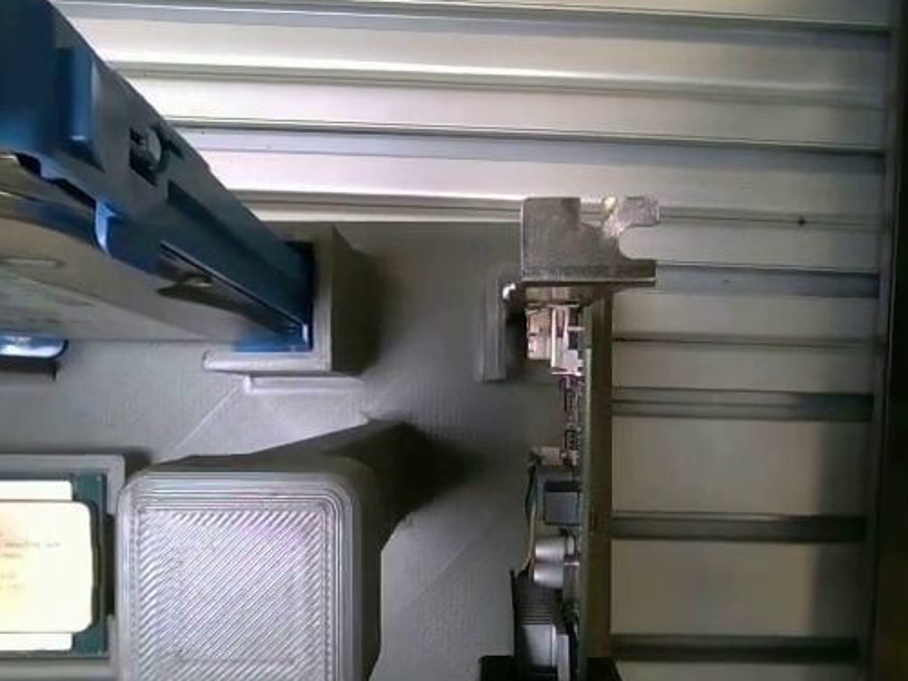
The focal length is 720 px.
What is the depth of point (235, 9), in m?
0.22
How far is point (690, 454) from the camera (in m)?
0.22
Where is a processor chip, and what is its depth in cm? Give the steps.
Position in the image: (17, 558)
Edge pixels: (19, 502), (19, 632)
Span in the image = 632 - 502 = 130 px
True span ≈ 3.7 cm
Depth = focal length × true span / span in the image = 720 × 3.7 / 130 = 20.5 cm
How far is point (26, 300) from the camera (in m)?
0.14
